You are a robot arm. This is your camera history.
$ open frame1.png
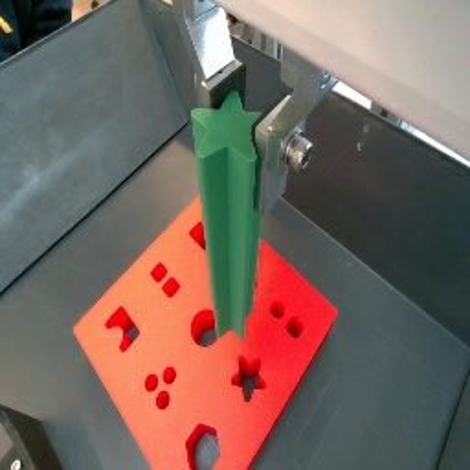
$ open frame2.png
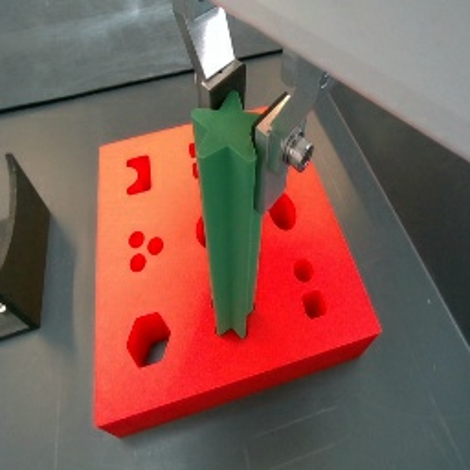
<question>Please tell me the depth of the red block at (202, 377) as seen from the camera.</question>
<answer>21.9 cm</answer>
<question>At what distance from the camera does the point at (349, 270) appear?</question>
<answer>25.4 cm</answer>
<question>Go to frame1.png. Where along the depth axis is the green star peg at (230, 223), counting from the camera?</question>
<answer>15.6 cm</answer>
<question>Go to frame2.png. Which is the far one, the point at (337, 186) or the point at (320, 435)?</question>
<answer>The point at (337, 186)</answer>
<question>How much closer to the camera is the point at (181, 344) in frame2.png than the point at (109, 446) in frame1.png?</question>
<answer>10.2 cm</answer>
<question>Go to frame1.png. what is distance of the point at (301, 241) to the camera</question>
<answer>44.4 cm</answer>
